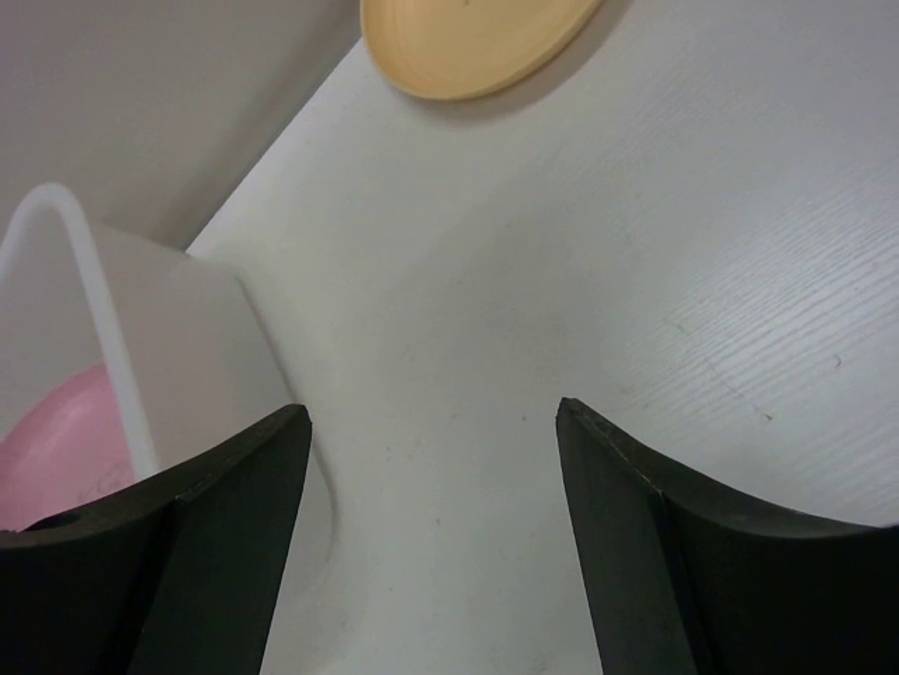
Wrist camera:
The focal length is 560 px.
Could you tell me how far to the left or right the yellow-orange plate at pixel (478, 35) is from the fingers?
Right by 0.9 in.
how far till the fingertips are even with the yellow-orange plate
About 12.1 in.
